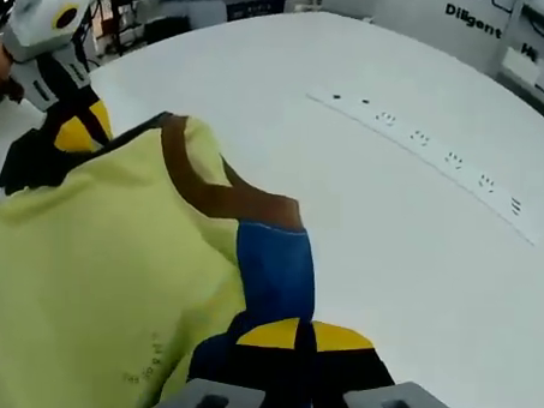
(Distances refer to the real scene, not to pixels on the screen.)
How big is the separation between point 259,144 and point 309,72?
0.571ft

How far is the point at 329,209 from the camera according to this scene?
0.542 feet

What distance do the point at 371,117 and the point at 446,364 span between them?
0.767 ft

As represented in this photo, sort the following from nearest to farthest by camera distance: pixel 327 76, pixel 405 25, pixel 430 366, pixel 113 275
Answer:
pixel 430 366, pixel 113 275, pixel 327 76, pixel 405 25

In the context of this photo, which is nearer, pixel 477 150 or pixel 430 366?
pixel 430 366

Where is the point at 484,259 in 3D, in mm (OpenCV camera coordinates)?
(155, 42, 135)

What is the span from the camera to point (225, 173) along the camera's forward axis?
0.165 metres

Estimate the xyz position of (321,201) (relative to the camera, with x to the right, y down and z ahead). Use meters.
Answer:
(0.033, -0.002, 0.170)

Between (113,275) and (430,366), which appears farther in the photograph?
(113,275)

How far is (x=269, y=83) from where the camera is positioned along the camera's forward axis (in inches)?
11.20

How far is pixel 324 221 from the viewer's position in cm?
15.9

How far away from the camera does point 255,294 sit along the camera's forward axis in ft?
0.382

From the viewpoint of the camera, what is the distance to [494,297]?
11.6 centimetres

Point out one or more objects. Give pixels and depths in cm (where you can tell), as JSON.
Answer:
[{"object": "white table", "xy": [464, 265], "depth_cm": 13.4}, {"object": "white power strip", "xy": [428, 150], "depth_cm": 20.9}, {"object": "yellow garment", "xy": [79, 276]}]

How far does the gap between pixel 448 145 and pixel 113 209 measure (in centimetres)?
31.2

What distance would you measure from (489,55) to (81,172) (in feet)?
8.319

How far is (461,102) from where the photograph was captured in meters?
0.296

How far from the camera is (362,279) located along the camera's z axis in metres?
0.134
